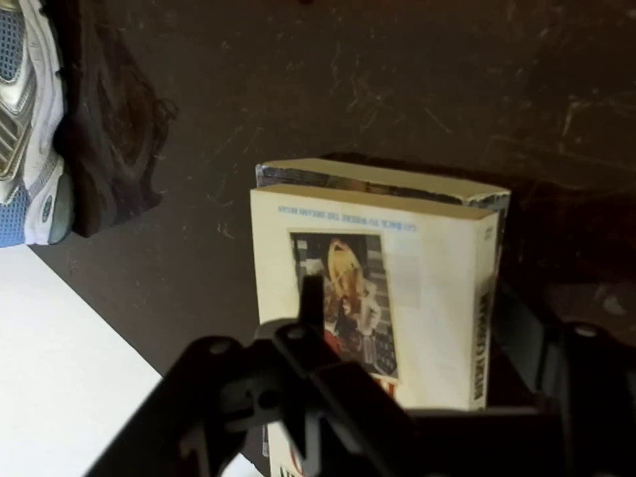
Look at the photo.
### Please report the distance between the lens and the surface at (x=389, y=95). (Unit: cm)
About 21.5 centimeters.

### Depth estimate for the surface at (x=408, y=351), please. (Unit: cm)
About 16.9 centimeters.

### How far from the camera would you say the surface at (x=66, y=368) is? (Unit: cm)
About 78.4 centimeters.

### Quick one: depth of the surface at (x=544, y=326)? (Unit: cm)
About 12.8 centimeters.

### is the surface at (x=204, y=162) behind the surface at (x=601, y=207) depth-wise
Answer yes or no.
Yes.

